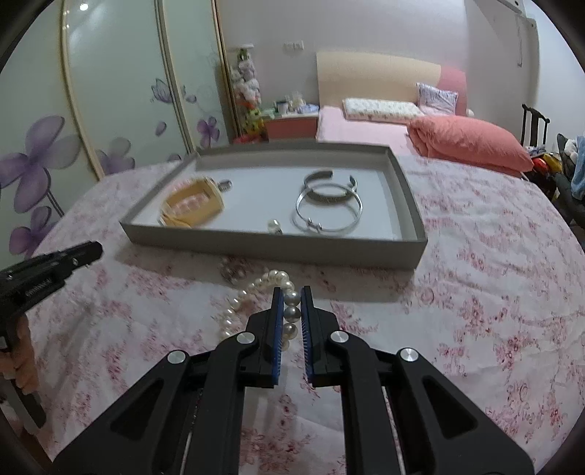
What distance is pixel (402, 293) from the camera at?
Pixel (402, 293) sits about 15.8 centimeters away.

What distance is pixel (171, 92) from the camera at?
Pixel (171, 92) sits about 112.5 centimeters away.

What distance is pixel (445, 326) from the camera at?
Pixel (445, 326) sits about 13.0 centimeters away.

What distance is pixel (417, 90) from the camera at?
Pixel (417, 90) sits about 147.2 centimeters away.

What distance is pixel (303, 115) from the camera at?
Pixel (303, 115) sits about 166.1 centimeters away.

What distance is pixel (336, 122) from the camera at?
Pixel (336, 122) sits about 145.1 centimeters away.

